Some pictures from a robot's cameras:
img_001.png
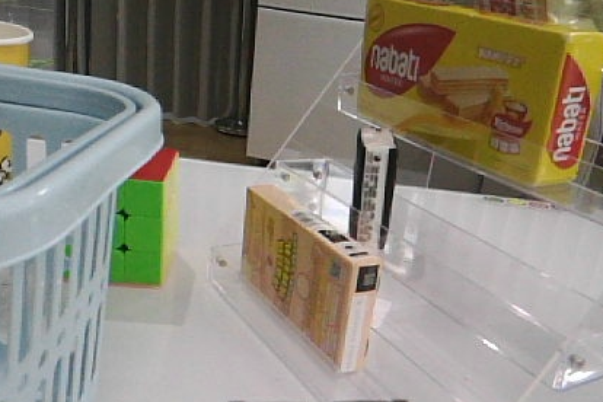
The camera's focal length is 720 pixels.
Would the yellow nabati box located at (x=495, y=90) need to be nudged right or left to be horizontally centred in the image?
left
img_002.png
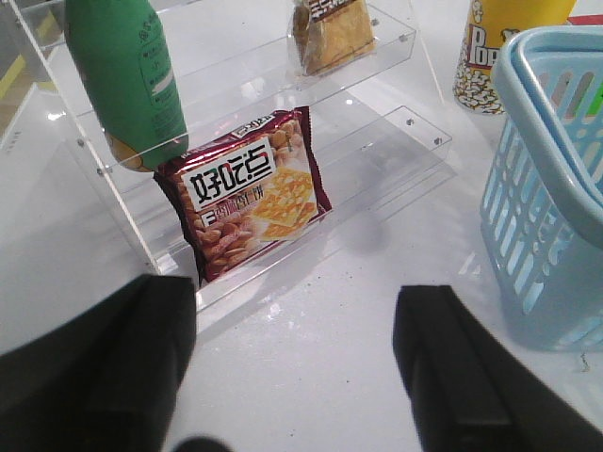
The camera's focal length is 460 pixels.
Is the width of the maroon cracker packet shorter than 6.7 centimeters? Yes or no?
No.
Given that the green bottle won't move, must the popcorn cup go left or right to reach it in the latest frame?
left
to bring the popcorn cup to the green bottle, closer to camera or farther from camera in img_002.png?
closer
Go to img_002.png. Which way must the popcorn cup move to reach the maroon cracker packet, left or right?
left
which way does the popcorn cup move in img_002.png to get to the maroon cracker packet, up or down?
down
